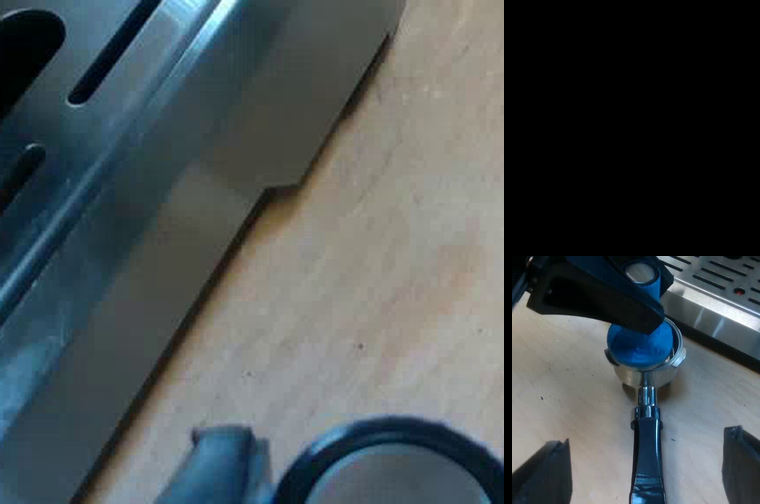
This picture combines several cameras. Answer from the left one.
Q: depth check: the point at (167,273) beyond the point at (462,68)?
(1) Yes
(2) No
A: 2
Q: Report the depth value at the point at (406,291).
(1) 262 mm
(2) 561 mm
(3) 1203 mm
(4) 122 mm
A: 1
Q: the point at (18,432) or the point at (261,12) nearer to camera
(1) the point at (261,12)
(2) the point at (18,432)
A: 2
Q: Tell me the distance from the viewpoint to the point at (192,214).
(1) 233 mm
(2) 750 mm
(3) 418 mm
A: 1
